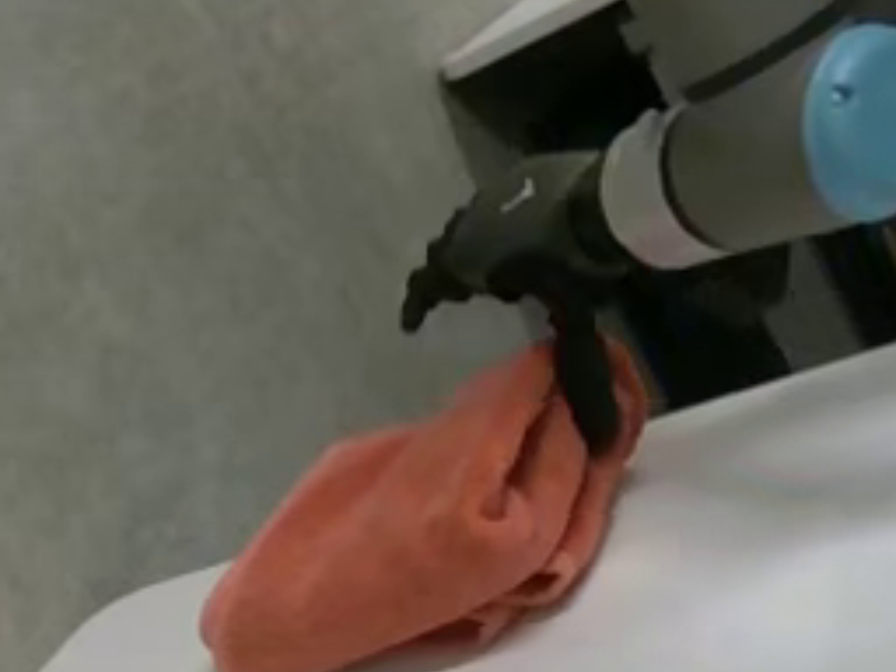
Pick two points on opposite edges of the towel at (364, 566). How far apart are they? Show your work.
True size ≈ 23.3 cm
Edge pixels: (208, 644), (638, 432)
Size in pixels = √((638 − 208)² + (644 − 432)²) = 479 px
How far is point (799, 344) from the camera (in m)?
1.772
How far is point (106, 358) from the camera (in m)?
1.058
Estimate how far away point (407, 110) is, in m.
1.653
